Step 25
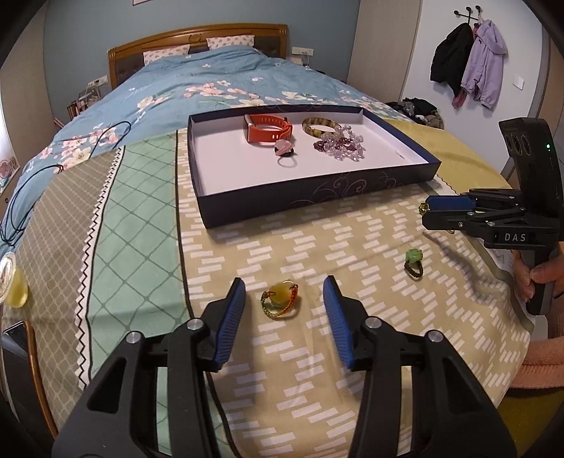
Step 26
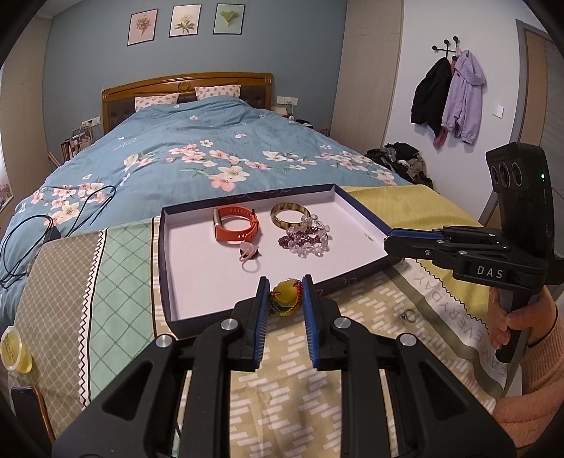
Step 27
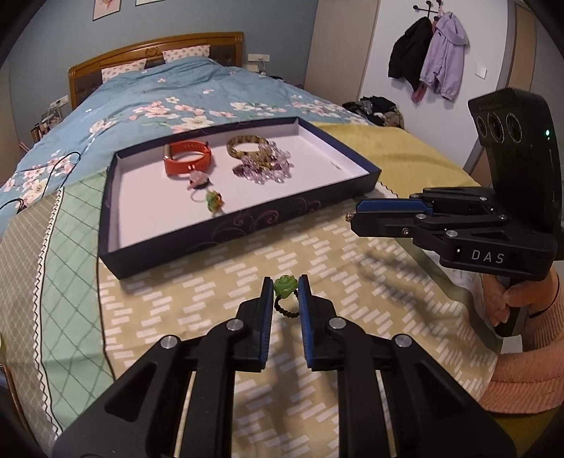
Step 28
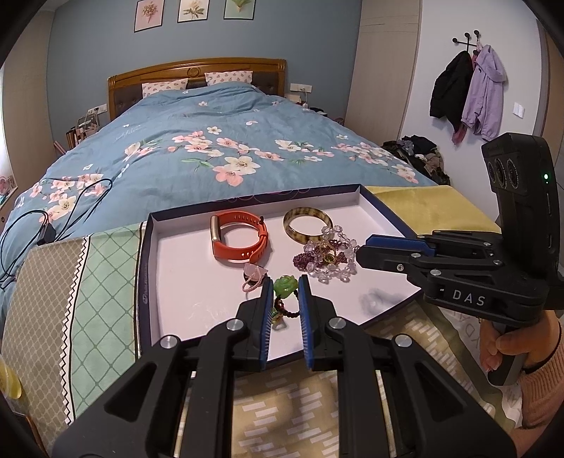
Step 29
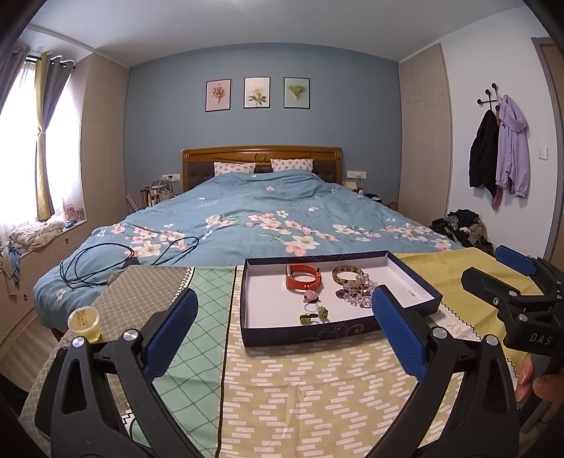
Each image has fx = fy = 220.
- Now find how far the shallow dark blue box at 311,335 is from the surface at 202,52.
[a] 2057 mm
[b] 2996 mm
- b
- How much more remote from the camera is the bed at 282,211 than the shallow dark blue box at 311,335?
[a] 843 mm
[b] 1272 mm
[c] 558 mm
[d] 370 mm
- a
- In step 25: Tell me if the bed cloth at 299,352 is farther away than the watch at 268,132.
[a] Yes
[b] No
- b
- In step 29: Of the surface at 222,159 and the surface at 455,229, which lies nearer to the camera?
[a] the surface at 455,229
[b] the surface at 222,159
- a
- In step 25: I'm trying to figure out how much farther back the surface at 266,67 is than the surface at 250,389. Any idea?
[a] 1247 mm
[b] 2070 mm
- a
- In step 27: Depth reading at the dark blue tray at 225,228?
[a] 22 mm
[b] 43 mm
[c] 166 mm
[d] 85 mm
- c
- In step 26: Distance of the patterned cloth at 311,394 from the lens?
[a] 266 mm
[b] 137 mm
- b
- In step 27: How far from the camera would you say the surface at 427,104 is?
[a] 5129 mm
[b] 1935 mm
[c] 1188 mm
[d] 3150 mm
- c
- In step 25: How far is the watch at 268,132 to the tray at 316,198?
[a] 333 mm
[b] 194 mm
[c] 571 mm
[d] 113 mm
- d
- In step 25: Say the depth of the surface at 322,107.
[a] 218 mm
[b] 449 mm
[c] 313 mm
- c
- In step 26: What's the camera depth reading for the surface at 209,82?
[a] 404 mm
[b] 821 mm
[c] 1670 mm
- c
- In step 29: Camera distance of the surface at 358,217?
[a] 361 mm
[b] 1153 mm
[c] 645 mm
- b
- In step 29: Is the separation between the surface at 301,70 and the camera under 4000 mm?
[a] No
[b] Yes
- b
